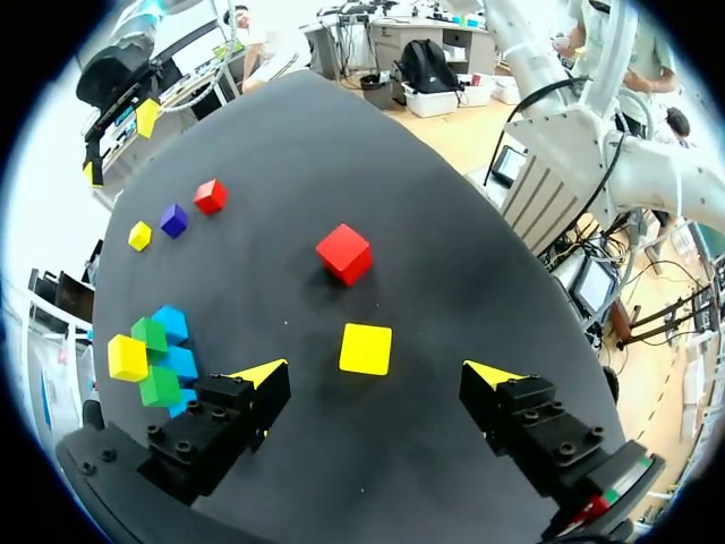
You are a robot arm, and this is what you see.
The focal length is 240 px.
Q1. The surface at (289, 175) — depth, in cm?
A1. 26 cm

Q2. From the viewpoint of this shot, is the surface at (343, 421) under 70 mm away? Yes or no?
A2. No

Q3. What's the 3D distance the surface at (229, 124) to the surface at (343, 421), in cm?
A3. 55 cm

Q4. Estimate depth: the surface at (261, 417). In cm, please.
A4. 7 cm

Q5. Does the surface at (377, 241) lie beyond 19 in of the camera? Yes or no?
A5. No

